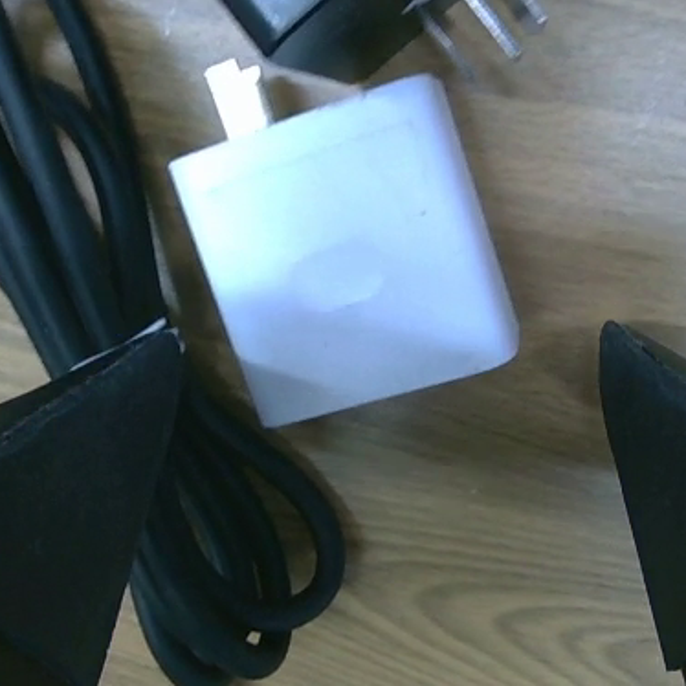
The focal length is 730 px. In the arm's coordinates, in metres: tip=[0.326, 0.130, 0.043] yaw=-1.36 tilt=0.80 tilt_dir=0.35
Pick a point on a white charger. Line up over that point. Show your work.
White charger: pixel (338, 222)
Where the gripper would land: (387, 344)
Gap right in the picture ≈ -0.007 m
Gap up in the picture ≈ 0.026 m
Picture right, in the arm's axes = (cos(yaw), sin(yaw)) = (cos(-1.36), sin(-1.36)) = (0.209, -0.978)
Picture up, in the arm's axes = (-sin(yaw), cos(yaw)) = (0.978, 0.209)
Move = gap right · picture right + gap up · picture up = -0.007 · (0.209, -0.978) + 0.026 · (0.978, 0.209) = (0.024, 0.012) m
New position = tip + move = (0.326, 0.130) + (0.024, 0.012) = (0.350, 0.142) m
Distance to move = √(0.024² + 0.012²) = 0.027 m
Lined up before moving (within 0.02 m)? 0.027 ≥ 0.02, so no
